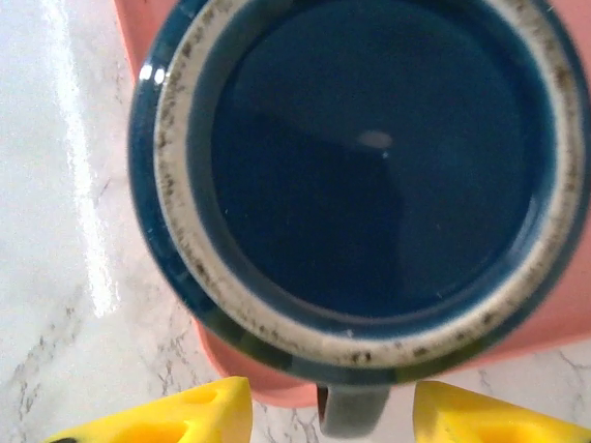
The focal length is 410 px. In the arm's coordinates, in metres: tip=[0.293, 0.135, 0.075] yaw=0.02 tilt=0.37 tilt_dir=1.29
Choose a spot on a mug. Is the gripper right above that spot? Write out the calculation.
Mug: at (362, 166)
Going straight down, the gripper lands at: (333, 398)
Error right in the picture ≈ 0.002 m
Error up in the picture ≈ 0.051 m
Picture right, in the arm's axes = (cos(yaw), sin(yaw)) = (cos(0.02), sin(0.02)) = (1.000, 0.020)
Picture up, in the arm's axes = (-sin(yaw), cos(yaw)) = (-0.020, 1.000)
Move = error right * picture right + error up * picture up = 0.002 * (1.000, 0.020) + 0.051 * (-0.020, 1.000) = (0.001, 0.051) m
Goal = tip + move = (0.293, 0.135) + (0.001, 0.051) = (0.294, 0.186) m
Length of the move = sqrt(0.001^2 + 0.051^2) = 0.051 m
Lined up (within 0.02 m)? 0.051 >= 0.02, so no
